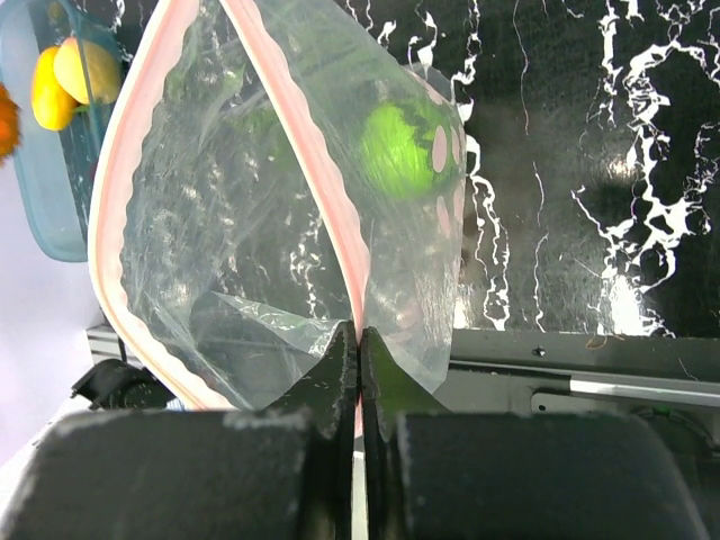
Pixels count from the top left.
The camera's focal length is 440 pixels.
the spot at (35, 277) further than 360 millimeters from cam
Yes or no?
Answer: Yes.
In this image, which is closer: the spot at (474, 215) or the spot at (604, 177)?
Answer: spot at (604, 177)
How far off is the spot at (669, 181) from whoever took this picture? (Unit: mm) Just the number.
Answer: 320
Looking at this photo, is the spot at (117, 386) or the spot at (556, 374) farther from where the picture was taken?
Answer: spot at (117, 386)
I need the actual distance from the spot at (556, 374) to the spot at (604, 177), not the on-screen one. (Unit: mm) Just the number.
Answer: 177
